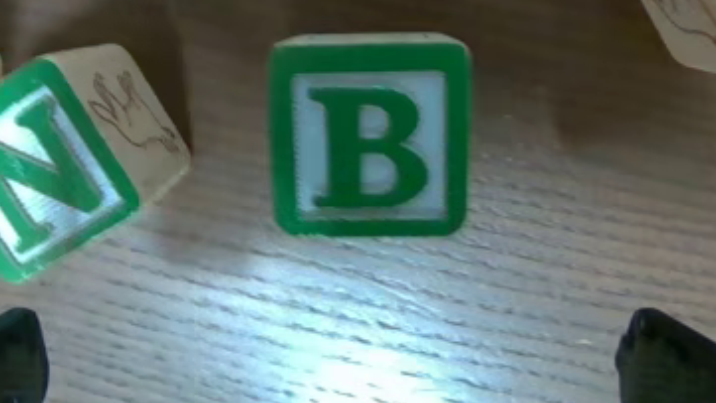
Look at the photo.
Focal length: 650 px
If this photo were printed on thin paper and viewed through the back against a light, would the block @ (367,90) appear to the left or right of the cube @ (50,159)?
Left
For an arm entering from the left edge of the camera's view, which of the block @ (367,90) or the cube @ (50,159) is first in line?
The cube
